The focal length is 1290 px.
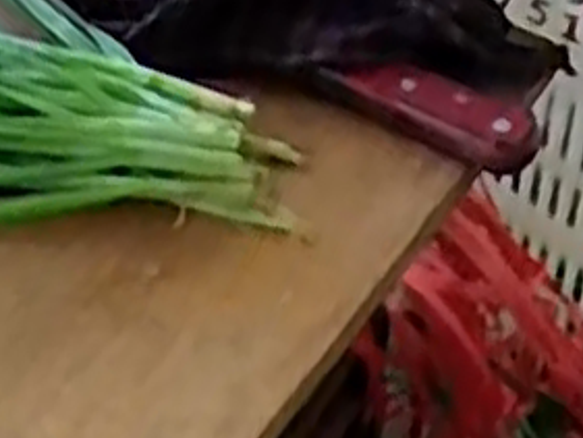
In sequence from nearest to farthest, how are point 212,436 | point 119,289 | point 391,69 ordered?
point 212,436 < point 119,289 < point 391,69

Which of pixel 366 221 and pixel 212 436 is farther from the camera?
pixel 366 221

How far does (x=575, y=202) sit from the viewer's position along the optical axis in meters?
0.634

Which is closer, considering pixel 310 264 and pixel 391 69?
pixel 310 264

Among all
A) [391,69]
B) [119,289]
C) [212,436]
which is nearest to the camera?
[212,436]

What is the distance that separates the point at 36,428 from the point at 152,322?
0.057 meters

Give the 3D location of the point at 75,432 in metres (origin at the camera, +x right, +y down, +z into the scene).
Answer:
(-0.073, 0.072, 0.439)

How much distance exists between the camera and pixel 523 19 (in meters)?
0.588

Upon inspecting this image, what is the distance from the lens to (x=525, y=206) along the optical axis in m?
0.671

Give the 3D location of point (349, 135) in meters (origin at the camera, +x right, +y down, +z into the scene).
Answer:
(0.024, -0.034, 0.528)

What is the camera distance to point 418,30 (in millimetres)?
539

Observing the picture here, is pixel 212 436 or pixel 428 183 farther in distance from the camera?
pixel 428 183

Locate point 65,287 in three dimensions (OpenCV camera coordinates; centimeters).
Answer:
(-8.4, 2.5, 48.2)

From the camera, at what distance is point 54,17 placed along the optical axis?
55.7 cm

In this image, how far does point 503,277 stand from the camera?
54.8 cm

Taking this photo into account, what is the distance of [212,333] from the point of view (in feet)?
1.546

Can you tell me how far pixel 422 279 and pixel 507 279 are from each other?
5.0cm

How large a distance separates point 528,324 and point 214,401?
16.8cm

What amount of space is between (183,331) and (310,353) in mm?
47

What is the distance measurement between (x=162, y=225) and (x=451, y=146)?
0.393 ft

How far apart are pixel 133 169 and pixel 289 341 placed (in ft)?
0.296

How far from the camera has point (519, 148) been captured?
1.647ft

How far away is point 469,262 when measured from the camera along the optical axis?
54.0 cm
